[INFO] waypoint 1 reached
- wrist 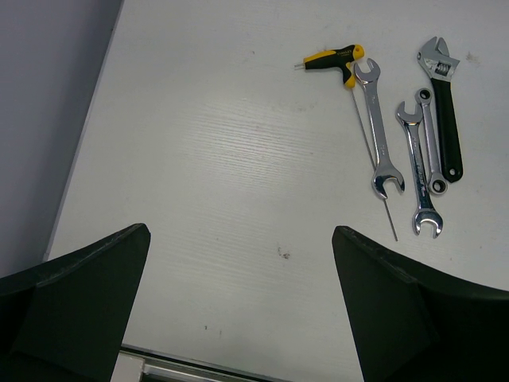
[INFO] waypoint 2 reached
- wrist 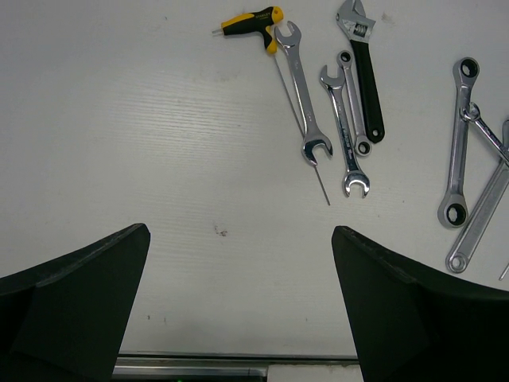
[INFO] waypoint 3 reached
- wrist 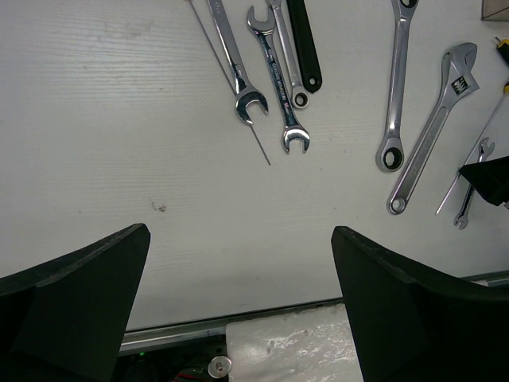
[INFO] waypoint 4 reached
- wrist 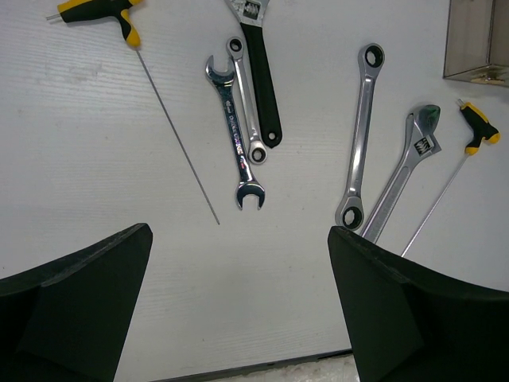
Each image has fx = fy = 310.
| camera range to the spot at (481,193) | 0.456 meters |
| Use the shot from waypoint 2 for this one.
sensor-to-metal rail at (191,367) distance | 0.350 meters |
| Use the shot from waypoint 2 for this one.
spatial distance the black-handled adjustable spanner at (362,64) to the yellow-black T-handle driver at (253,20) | 0.147 meters |
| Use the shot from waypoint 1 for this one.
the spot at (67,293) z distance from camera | 0.084 meters |
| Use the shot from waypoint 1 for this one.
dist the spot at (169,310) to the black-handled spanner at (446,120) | 0.408 meters |
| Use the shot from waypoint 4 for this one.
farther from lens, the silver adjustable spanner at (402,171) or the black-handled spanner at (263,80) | The silver adjustable spanner |
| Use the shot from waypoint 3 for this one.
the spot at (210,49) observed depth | 0.338 meters |
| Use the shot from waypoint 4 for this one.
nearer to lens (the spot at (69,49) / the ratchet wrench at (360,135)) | The spot at (69,49) |
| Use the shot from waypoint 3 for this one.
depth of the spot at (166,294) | 0.357 meters |
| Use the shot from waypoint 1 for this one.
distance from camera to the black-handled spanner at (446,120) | 0.381 meters |
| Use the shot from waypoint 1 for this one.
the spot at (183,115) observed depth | 0.400 meters |
